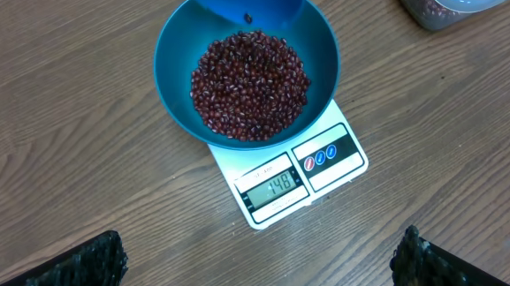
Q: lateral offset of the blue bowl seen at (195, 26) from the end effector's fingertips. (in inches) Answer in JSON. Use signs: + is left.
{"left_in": 2.8}
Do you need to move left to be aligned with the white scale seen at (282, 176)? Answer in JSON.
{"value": false}
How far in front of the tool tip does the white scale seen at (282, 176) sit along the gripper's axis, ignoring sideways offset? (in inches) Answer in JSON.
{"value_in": 8.0}
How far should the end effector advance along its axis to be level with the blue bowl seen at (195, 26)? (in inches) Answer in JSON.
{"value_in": 9.8}
